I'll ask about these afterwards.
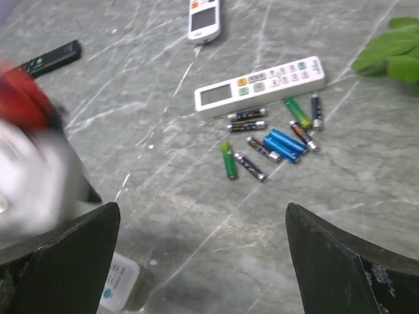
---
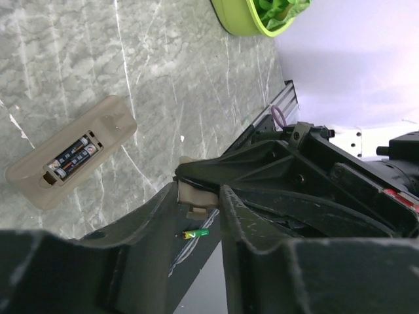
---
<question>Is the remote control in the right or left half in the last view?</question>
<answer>left</answer>
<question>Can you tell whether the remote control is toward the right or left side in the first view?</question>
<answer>left</answer>
